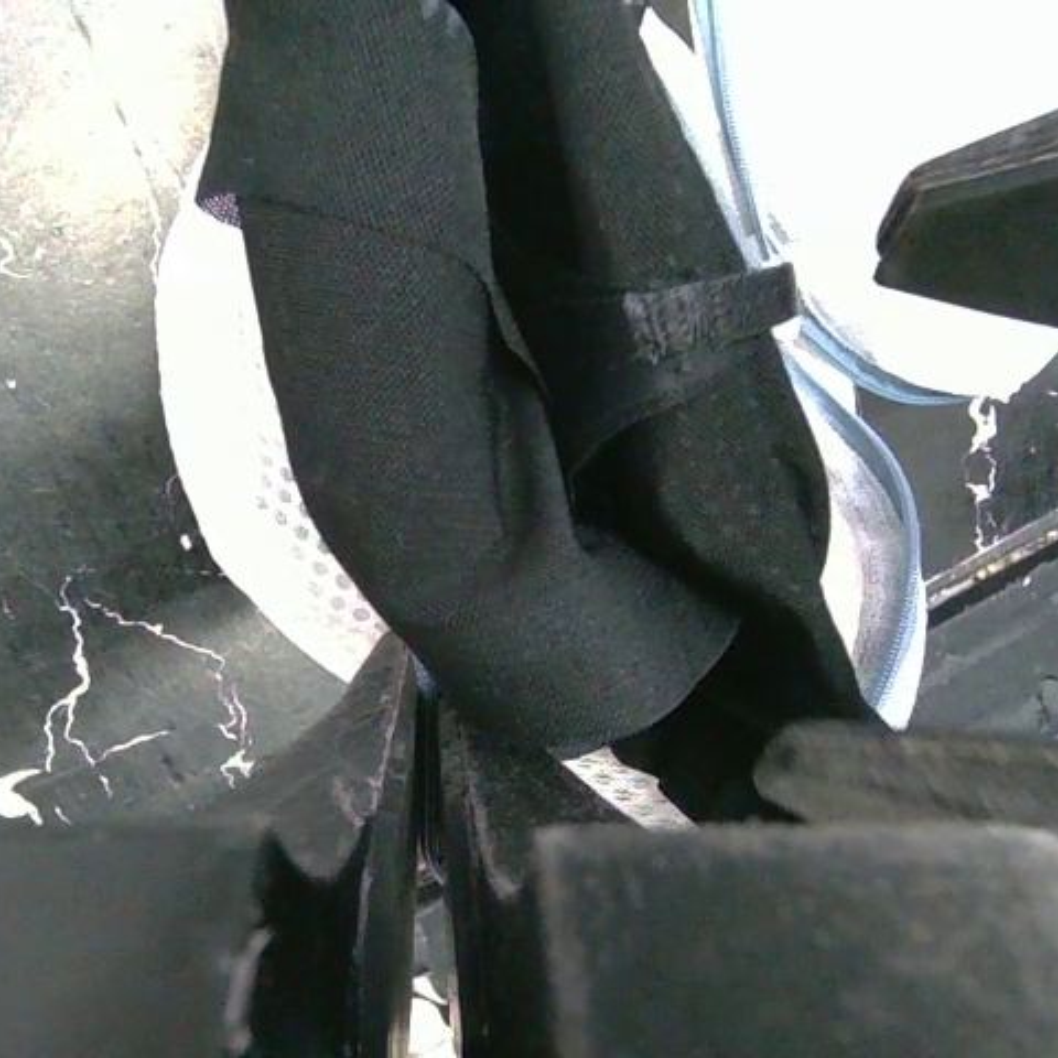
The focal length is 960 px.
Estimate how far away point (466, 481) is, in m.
0.082
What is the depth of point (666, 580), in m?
0.094
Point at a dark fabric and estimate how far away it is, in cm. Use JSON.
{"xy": [455, 177], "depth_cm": 7.8}
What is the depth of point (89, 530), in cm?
22.3
